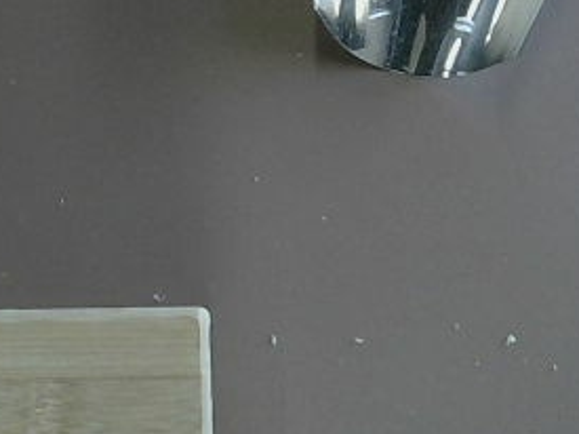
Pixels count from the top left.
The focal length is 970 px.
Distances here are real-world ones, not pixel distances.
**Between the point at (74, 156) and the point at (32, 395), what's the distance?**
~8.1 cm

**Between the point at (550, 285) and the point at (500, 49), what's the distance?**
~8.3 cm

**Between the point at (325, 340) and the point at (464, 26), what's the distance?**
~11.7 cm

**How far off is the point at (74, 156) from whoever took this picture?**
~33.8 cm

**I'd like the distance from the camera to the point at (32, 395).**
~32.8 cm

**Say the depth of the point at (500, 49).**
~31.9 cm

